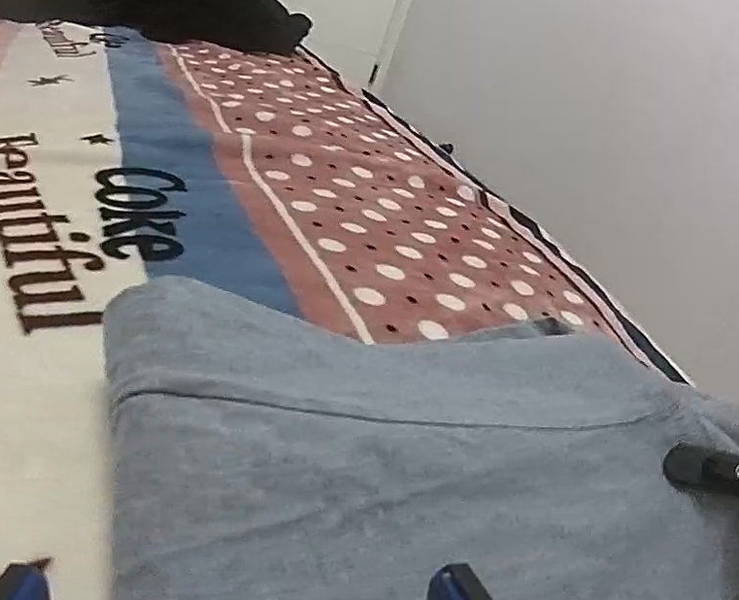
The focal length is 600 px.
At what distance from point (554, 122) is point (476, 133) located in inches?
17.06

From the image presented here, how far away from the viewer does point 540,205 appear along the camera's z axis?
6.893 ft

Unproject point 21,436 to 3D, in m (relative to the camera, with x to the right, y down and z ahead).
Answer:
(-0.131, 0.049, 0.193)

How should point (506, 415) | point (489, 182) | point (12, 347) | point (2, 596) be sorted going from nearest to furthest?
1. point (2, 596)
2. point (12, 347)
3. point (506, 415)
4. point (489, 182)

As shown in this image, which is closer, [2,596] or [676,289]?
[2,596]

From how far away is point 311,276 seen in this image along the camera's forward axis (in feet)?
1.175

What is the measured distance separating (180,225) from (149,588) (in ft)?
0.888

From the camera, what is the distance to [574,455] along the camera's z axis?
0.264m

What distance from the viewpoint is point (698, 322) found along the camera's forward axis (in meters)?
1.538

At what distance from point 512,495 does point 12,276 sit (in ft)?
0.876

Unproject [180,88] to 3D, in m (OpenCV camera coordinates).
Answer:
(-0.206, -0.254, 0.641)

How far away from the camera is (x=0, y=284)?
0.864 feet

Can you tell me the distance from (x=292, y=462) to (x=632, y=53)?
198.4 cm

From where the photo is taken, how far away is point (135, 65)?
0.699 meters

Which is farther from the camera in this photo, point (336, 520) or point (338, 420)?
point (338, 420)

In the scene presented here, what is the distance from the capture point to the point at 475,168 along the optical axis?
2407mm

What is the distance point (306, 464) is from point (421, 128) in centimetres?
268.5

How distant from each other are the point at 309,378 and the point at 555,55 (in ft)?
7.014

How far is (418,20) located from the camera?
2.716 m

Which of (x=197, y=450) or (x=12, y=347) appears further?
(x=12, y=347)

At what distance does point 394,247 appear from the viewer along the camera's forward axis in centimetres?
43.3

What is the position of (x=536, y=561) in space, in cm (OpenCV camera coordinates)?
(6.8, 9.6, 20.7)

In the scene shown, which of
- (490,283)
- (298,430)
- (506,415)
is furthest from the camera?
(490,283)
